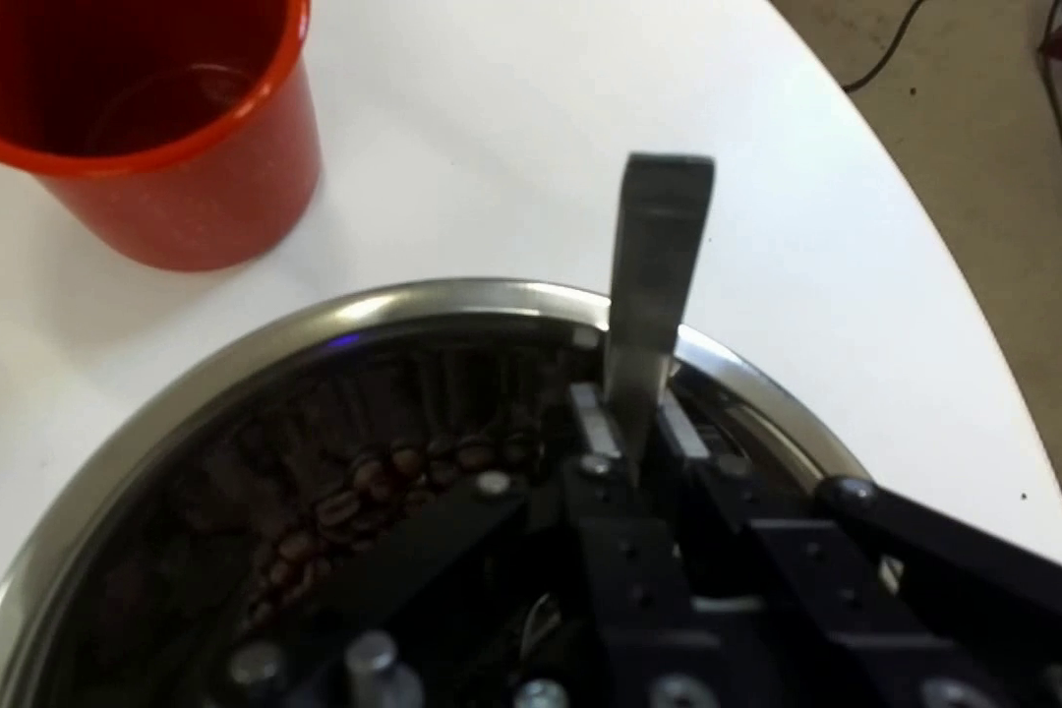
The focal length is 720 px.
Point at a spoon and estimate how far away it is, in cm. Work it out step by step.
Location: (660, 235)
Endpoints: (611, 299), (684, 311)
Size in pixels = sqrt((684 - 611)^2 + (311 - 299)^2) = 74 px
Actual size ≈ 1.4 cm
Distance = focal length * actual size / size in pixels = 720 * 1.4 / 74 = 13.6 cm
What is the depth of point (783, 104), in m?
0.268
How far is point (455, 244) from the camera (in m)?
0.246
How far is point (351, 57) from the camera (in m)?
0.261
